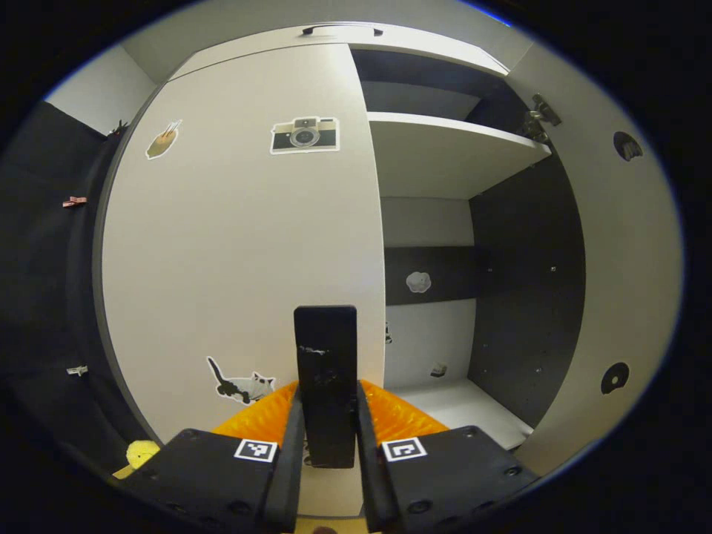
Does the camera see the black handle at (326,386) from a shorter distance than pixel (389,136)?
yep
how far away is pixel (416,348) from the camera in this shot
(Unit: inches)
approximately 18.0 inches
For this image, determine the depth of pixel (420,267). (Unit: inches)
approximately 18.1 inches
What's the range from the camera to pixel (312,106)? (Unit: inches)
approximately 5.9 inches
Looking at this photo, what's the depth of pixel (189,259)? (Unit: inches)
approximately 5.5 inches
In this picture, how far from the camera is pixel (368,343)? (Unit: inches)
approximately 5.7 inches
